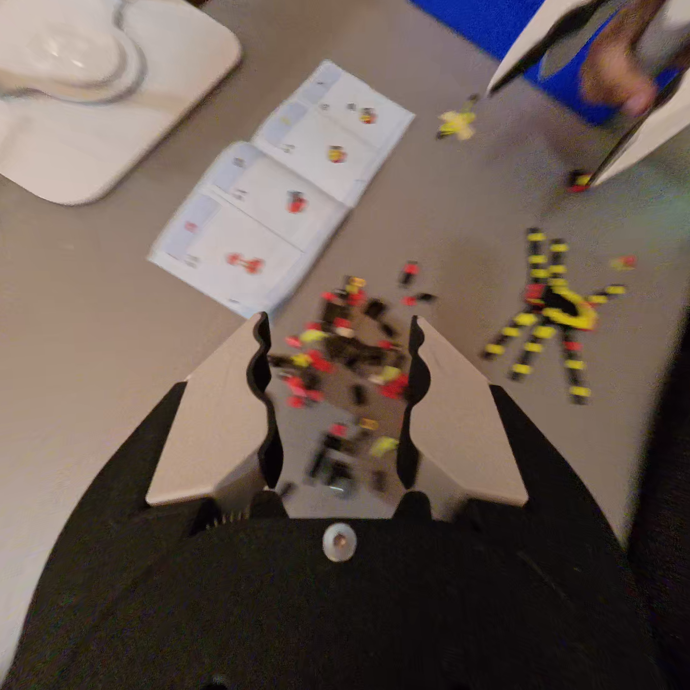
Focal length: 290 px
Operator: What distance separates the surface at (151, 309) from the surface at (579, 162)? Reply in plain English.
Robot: Around 45.8 cm.
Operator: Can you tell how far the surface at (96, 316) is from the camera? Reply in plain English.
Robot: Its depth is about 20.6 cm.
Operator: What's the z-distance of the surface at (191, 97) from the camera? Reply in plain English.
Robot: 25.0 cm.
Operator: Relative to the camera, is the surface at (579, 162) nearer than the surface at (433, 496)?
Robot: nope
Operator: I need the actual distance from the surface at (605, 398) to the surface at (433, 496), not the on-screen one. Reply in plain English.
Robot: The distance is about 30.1 cm.
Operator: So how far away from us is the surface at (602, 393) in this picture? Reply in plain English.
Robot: Maybe 27.2 cm.
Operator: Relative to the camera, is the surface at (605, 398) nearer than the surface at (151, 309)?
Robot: nope
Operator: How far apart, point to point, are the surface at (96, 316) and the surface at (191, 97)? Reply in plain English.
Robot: 20.3 cm or so.
